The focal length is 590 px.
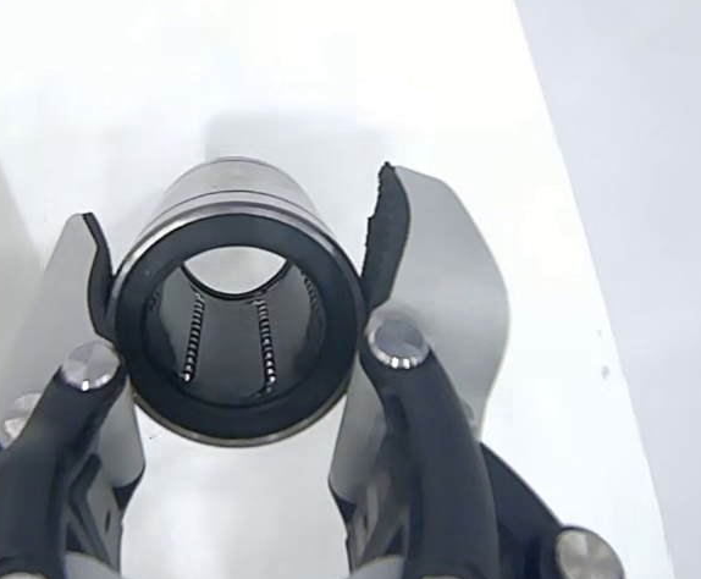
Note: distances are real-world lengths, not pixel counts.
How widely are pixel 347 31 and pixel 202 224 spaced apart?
4.79 inches

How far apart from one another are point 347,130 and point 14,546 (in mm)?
165

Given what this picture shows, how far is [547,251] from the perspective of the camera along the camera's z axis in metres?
0.221

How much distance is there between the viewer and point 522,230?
0.218 metres

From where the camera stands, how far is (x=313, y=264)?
10.7 cm

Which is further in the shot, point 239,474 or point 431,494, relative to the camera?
point 239,474

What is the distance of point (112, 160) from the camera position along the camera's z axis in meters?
0.193

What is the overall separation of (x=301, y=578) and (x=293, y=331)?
0.159 metres

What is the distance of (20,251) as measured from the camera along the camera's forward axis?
0.196 meters

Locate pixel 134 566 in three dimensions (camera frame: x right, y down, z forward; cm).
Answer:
(-8.7, 11.1, 23.4)

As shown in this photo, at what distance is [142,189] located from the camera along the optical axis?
19.7cm

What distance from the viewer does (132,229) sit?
200 millimetres

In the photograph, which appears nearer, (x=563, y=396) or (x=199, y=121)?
(x=199, y=121)

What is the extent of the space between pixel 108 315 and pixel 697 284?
0.958 metres

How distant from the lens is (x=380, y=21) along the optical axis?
0.633 feet

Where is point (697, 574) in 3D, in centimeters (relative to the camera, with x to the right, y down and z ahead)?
(53.3, 44.1, 100.3)
